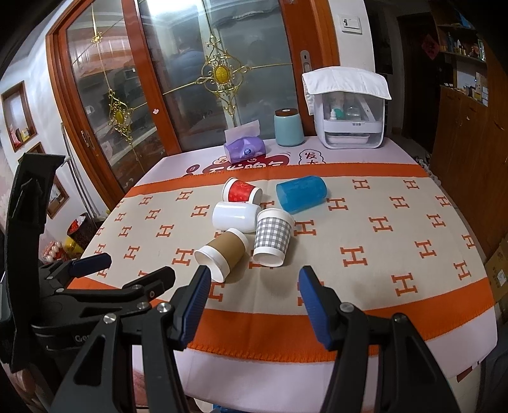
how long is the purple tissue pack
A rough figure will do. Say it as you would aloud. six inches
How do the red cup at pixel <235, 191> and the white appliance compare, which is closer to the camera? the red cup
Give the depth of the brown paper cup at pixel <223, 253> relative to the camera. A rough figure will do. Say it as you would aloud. twelve inches
